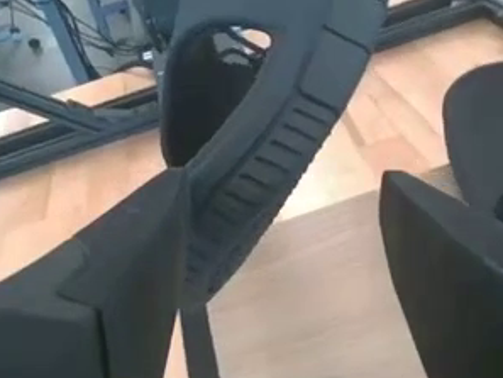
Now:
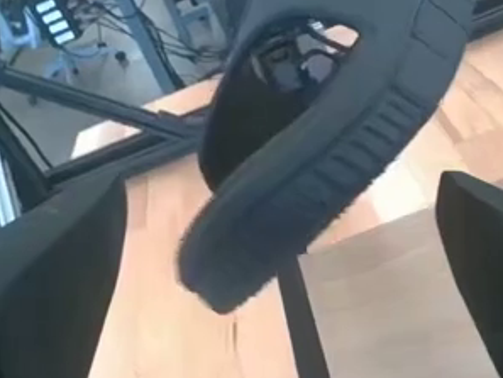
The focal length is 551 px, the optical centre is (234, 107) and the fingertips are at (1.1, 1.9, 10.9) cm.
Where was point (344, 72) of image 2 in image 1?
[262, 72]
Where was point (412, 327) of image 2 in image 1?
[303, 323]
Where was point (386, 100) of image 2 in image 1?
[298, 102]
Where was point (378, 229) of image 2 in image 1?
[276, 226]
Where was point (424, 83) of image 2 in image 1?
[333, 84]
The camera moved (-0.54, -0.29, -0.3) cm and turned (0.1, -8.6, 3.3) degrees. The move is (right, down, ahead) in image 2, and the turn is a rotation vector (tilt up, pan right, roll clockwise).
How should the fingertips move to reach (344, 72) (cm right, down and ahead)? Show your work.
Same point in image 1: (262, 72)
Lens distortion: small
With the camera's turn undone = (262, 72) rotated by (-0.1, 8.6, -3.3) degrees = (344, 68)
Parallax in y = 68 - 72 = -4 px, too small to triangulate
Depth by eye ≈ 14.0 cm
Right of the camera = (x - centre x) × depth / focal length = (344 - 234) × 14.0 / 551 = 2.8 cm
Down from the camera = (y - centre y) × depth / focal length = (72 - 107) × 14.0 / 551 = -0.9 cm
From the fingertips = (right, down, depth) - fingertips = (2.8, -0.9, 14.0) - (1.1, 1.9, 10.9) = (1.7, -2.8, 3.1) cm
Would closing now pinch that exact spot? no
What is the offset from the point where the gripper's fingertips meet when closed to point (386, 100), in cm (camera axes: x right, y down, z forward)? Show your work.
Same point in image 1: (298, 102)
Lens distortion: small
With the camera's turn undone = (298, 102) rotated by (-0.1, 8.6, -3.3) degrees = (384, 97)
Parallax in y = 97 - 100 = -3 px, too small to triangulate
Depth by eye ≈ 13.5 cm
Right of the camera = (x - centre x) × depth / focal length = (386 - 234) × 13.5 / 551 = 3.7 cm
Down from the camera = (y - centre y) × depth / focal length = (100 - 107) × 13.5 / 551 = -0.2 cm
From the fingertips = (right, down, depth) - fingertips = (3.7, -0.2, 13.5) - (1.1, 1.9, 10.9) = (2.6, -2.1, 2.6) cm
Would closing now pinch that exact spot? no
